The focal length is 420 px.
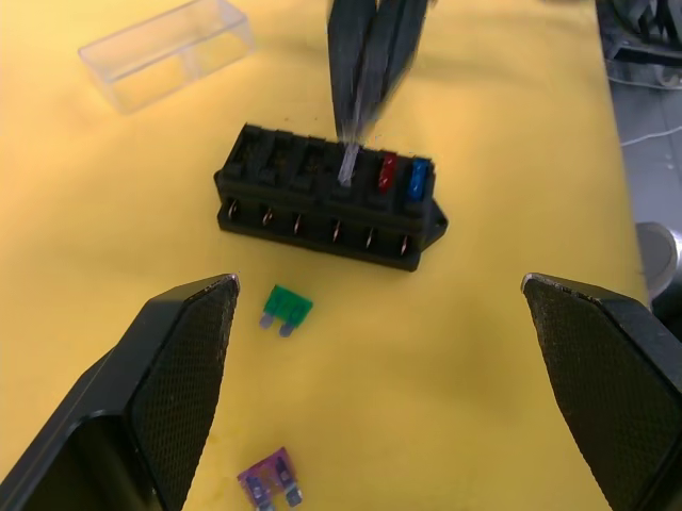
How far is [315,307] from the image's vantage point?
17.9cm

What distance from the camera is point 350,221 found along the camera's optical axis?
0.570ft

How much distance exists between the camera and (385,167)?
6.91 inches

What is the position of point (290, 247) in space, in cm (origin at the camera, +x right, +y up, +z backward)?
(-2.3, 0.3, -19.5)

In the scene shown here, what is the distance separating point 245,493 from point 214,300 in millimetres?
94

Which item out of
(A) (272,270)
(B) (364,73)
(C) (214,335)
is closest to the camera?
(C) (214,335)

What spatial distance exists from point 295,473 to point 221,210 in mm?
111

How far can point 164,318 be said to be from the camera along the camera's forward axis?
69 millimetres

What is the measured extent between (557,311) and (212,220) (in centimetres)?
16.1

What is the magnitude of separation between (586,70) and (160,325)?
0.309 metres

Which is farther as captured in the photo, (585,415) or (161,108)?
(161,108)

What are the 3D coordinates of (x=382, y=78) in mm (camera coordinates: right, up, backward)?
(15, 62, -149)

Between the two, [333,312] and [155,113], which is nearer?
[333,312]

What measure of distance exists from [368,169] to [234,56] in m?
0.147

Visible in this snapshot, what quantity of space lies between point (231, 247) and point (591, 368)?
15.6 centimetres

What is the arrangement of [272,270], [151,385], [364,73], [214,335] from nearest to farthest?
[151,385] < [214,335] < [364,73] < [272,270]

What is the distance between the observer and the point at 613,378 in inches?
2.69

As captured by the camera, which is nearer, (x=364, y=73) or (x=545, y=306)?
(x=545, y=306)

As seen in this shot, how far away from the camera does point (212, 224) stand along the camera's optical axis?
202 millimetres

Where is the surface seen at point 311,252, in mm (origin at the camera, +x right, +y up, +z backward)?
(-14, 0, -194)

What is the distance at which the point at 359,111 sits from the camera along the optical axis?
0.151m

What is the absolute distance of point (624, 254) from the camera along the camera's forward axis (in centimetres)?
19.6

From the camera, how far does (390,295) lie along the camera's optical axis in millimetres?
183
